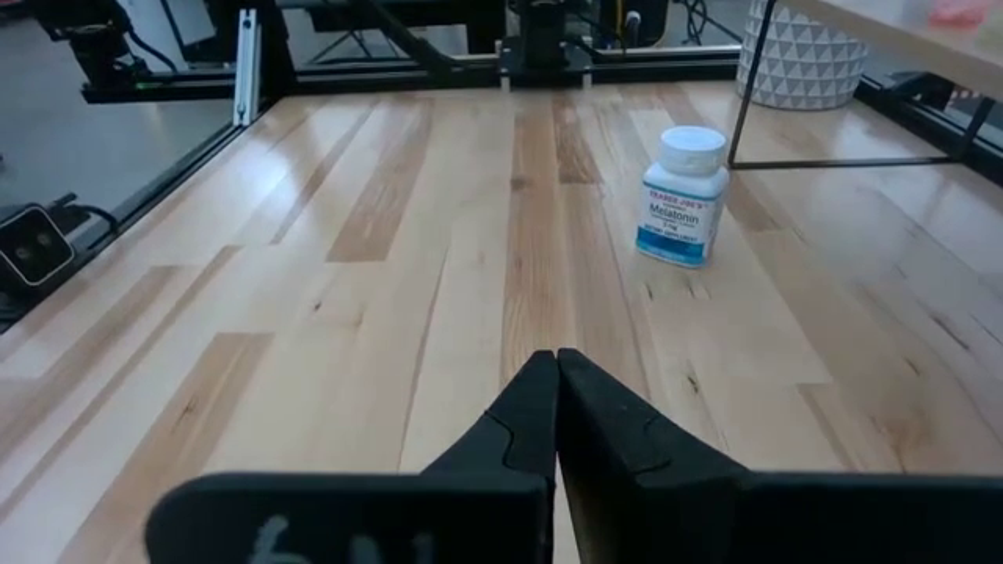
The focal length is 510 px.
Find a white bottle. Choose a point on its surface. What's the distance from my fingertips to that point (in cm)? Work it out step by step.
Where the fingertips would meet: pixel (563, 375), depth ≈ 10.9 cm
White bottle: pixel (684, 188), depth ≈ 31.5 cm
Ahead = object depth − fingertip depth = 31.5 − 10.9 = 20.6 cm
Right of the fingertips ≈ 9.4 cm
Down from the fingertips ≈ -8.0 cm
Straight-line distance = √(ahead² + right² + down²) = √(20.6² + 9.4² + (-8.0)²) = 24.0 cm
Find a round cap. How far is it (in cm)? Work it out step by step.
Location: (691, 155)
Edge pixels: (662, 150), (723, 150)
Apparent size = 723 − 662 = 61 px
True size ≈ 3.5 cm
Distance = focal length × true size ÷ apparent size = 510 × 3.5 ÷ 61 = 29.3 cm
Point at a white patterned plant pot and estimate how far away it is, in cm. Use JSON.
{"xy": [809, 72], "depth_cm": 54.4}
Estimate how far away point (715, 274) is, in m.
0.340
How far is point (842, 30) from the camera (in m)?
0.299
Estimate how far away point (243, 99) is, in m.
0.616
